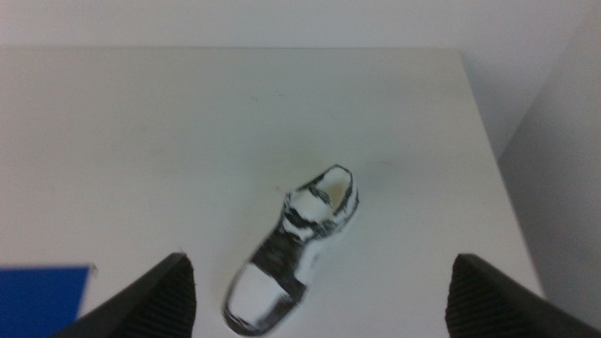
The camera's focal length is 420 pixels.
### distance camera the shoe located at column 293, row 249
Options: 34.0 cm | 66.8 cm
34.0 cm

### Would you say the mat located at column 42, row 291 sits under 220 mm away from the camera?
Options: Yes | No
No

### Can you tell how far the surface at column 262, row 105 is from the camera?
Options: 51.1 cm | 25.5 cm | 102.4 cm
51.1 cm

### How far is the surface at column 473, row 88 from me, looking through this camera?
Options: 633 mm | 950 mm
633 mm

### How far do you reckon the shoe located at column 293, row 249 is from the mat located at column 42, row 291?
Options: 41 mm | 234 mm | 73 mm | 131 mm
234 mm

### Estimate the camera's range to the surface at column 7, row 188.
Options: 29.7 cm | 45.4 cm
45.4 cm

